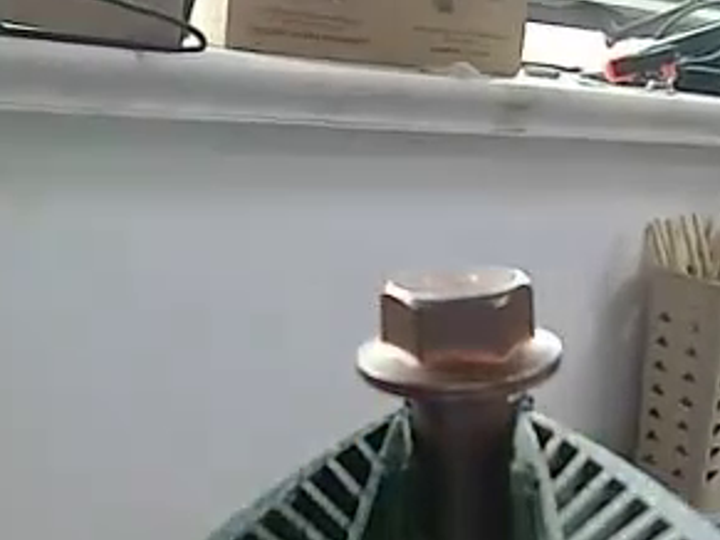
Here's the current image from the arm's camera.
viewer distance to the spot at pixel column 134, row 110: 47.5cm
sensor-to-spot at pixel column 612, row 271 distance: 66.6cm
farther from viewpoint the spot at pixel column 298, row 65 vs the spot at pixel column 562, row 73: the spot at pixel column 562, row 73
the spot at pixel column 372, row 214 depth from viewpoint: 56.9cm
distance from camera to the spot at pixel column 253, row 226: 53.7cm
